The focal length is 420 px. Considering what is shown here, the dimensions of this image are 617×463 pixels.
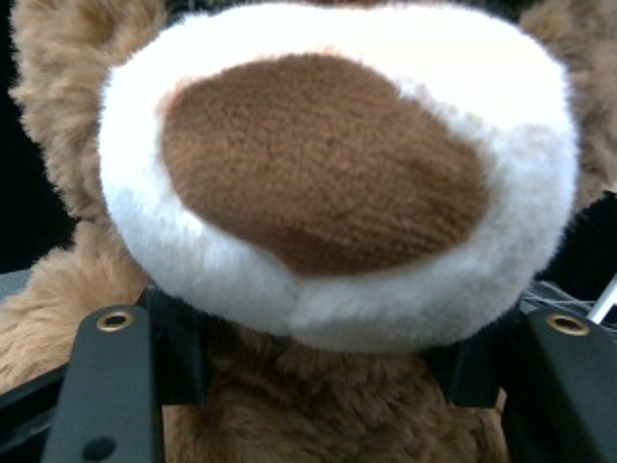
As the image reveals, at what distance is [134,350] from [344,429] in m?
0.04

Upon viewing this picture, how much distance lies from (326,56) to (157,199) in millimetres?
30

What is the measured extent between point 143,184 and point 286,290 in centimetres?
2.5

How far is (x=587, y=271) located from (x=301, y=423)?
2.16 m

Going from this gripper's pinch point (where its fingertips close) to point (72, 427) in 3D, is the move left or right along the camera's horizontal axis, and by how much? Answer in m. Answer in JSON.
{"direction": "left", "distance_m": 0.029}

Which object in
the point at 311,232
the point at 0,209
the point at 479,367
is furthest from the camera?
the point at 0,209

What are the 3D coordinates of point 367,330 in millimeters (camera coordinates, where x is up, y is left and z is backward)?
(-14, -8, -61)

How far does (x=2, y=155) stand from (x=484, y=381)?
54.34 inches

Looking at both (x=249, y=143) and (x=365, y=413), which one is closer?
(x=249, y=143)

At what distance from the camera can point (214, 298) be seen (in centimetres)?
6.2

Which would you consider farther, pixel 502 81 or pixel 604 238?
pixel 604 238

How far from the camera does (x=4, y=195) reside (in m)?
1.17

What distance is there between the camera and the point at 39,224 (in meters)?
1.29

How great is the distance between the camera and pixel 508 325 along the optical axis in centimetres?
7.8

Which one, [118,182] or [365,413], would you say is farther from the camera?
[365,413]

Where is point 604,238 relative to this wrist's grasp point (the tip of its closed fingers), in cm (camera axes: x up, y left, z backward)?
(-2.1, -117.9, -166.6)

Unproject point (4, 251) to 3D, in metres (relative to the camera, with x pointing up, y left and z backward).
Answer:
(-0.066, 0.984, -1.268)

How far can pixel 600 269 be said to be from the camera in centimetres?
182.5

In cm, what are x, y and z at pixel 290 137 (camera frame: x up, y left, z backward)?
(1.2, 0.2, -5.4)

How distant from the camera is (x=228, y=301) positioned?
0.202ft

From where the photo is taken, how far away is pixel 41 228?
1298 millimetres

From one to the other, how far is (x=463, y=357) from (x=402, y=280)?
0.099 feet

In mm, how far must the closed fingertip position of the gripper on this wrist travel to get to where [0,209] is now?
1421

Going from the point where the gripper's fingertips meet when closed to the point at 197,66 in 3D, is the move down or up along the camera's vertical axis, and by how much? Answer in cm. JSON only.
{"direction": "up", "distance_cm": 2.9}

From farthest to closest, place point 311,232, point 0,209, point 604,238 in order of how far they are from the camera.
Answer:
1. point 604,238
2. point 0,209
3. point 311,232

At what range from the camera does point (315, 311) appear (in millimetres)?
60

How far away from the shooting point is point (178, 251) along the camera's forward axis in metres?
0.06
